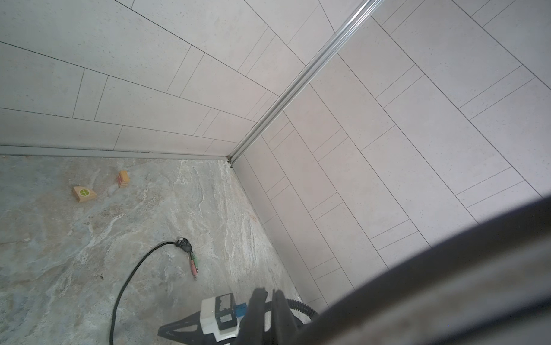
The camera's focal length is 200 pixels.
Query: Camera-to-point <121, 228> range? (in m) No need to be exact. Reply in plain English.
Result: The camera depth at point <121, 228> is 0.43 metres.
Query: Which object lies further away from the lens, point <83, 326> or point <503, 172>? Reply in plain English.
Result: Of point <83, 326> and point <503, 172>, the one sitting further away is point <503, 172>.
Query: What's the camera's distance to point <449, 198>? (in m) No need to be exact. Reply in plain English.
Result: Along the camera's viewing axis, point <449, 198> is 0.57 metres out.
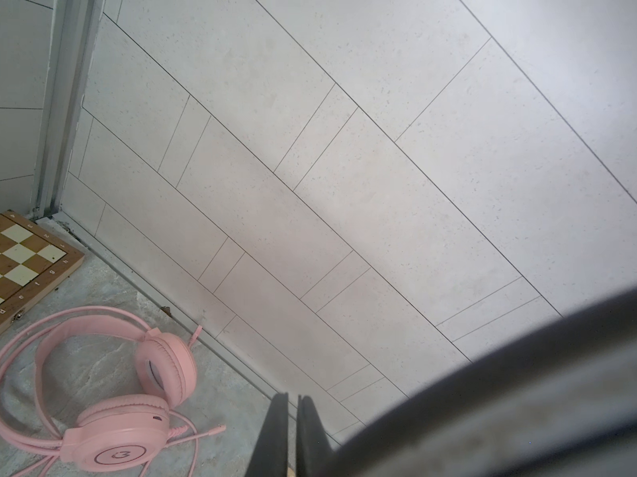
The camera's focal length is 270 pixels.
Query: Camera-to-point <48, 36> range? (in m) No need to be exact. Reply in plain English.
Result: The camera depth at point <48, 36> is 0.32 metres.
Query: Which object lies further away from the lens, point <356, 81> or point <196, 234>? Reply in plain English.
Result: Of point <356, 81> and point <196, 234>, the one sitting further away is point <196, 234>.
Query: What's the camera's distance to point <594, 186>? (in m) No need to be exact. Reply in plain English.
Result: Along the camera's viewing axis, point <594, 186> is 0.33 metres out.
